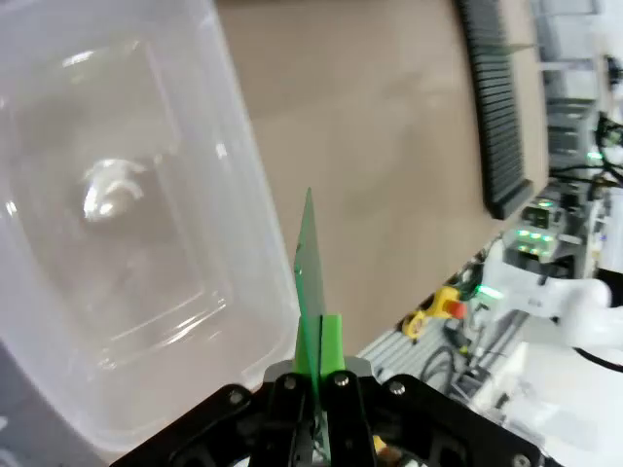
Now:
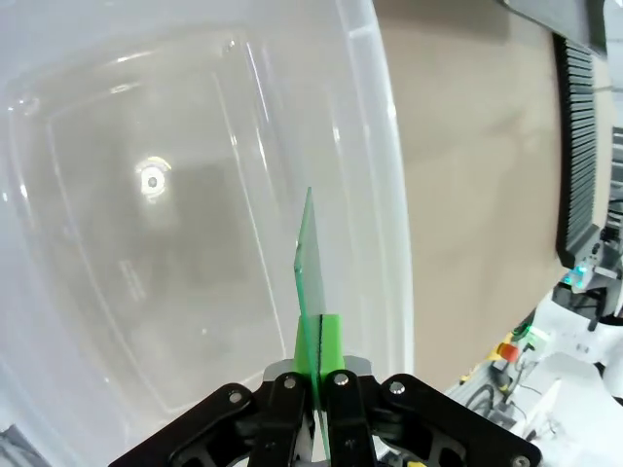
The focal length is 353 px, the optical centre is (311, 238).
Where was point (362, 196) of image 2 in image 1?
[252, 150]
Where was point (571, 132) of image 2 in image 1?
[482, 90]
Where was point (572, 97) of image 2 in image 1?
[481, 58]
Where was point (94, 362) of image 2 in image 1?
[45, 297]
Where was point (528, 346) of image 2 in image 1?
[480, 306]
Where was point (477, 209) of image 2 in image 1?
[376, 161]
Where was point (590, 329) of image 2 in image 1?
[540, 283]
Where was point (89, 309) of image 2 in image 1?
[40, 251]
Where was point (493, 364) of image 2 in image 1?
[446, 324]
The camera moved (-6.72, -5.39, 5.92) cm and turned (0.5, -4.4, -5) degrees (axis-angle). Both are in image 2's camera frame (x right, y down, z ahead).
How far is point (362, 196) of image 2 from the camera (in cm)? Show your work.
In image 1: (252, 150)
Lens distortion: small
Without the rotation = (252, 150) rotated by (-0.5, 4.4, 5) degrees = (287, 150)
Shift in x = 287 - 362 = -75 px
Pixels from centre = 287 - 311 = -24 px
Depth = (focal length * move right - pixels from centre * move ahead) / shift = (353 * (-6.72) - (-24) * 5.92) / (-75) = (-2372.16 - (-142.08)) / (-75) = -2230.08 / (-75) = 29.7 cm
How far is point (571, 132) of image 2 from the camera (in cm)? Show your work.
In image 1: (482, 90)
Lens distortion: too large to triangulate
Depth by eye: about 45.7 cm
